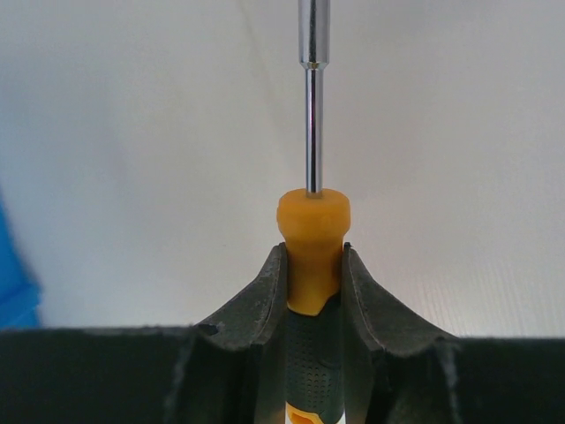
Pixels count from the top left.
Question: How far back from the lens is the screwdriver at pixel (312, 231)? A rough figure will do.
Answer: 12 cm

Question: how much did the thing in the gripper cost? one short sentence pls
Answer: I can't tell its price from a photo.

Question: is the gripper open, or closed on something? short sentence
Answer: It's closed on an object's handle.

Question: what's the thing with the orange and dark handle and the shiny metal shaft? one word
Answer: Screwdriver

